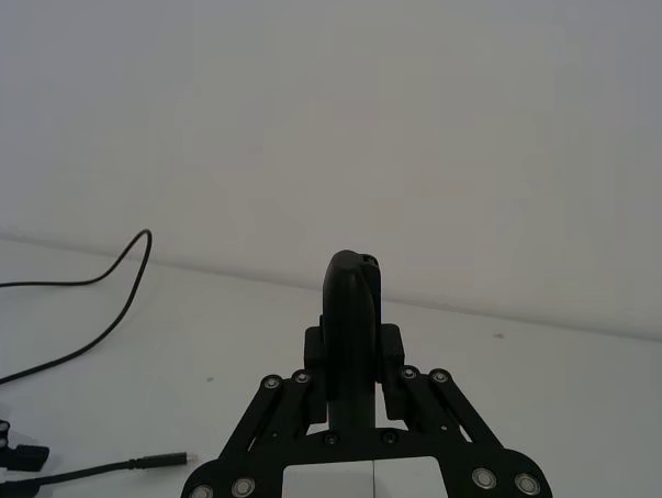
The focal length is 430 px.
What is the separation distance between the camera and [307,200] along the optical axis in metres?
0.482

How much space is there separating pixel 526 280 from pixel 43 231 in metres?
0.653

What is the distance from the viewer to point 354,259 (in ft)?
0.504

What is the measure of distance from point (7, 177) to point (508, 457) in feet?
2.352

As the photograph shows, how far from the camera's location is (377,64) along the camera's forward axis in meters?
0.401

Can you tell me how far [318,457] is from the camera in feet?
0.356

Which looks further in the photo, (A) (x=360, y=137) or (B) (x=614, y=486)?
(A) (x=360, y=137)

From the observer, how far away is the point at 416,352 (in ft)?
1.291

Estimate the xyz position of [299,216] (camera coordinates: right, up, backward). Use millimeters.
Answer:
(-36, 38, -494)

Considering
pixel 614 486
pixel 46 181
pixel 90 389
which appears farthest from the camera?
pixel 46 181

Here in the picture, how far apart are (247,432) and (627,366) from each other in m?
0.387

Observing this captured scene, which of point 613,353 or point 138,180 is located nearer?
point 613,353

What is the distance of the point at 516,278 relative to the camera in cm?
44.8

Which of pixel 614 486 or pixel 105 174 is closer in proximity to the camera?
pixel 614 486

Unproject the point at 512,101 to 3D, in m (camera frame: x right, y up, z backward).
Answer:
(0.161, 0.131, -0.380)

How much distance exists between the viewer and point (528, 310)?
45.6cm

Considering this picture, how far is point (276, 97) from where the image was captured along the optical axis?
44.1 cm

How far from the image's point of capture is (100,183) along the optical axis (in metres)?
0.559

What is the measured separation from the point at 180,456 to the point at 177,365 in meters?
0.097

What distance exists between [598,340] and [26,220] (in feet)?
2.458

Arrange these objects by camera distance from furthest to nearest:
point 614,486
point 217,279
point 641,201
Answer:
point 217,279
point 641,201
point 614,486

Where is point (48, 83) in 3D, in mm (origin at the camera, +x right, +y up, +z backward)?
(-335, 197, -511)

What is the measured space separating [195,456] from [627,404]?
330 millimetres
